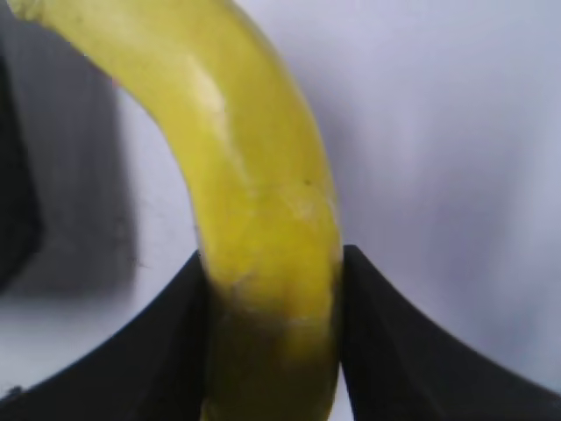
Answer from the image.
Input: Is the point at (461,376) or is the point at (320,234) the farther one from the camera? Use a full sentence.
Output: Comparing how far the point at (461,376) and the point at (320,234) are from the camera, the farther is the point at (320,234).
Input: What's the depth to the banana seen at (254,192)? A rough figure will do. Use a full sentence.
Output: Seen from the camera, the banana seen at (254,192) lies at a depth of 9 cm.
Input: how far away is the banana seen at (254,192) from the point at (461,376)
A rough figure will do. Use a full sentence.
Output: The actual distance between the point at (461,376) and the banana seen at (254,192) is close to 5 cm.
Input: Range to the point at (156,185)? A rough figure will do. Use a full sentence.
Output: The point at (156,185) has a depth from the camera of 20 cm.
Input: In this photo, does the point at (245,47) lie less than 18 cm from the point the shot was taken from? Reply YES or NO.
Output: YES.
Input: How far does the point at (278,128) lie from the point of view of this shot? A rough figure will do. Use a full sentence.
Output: The point at (278,128) has a depth from the camera of 9 cm.
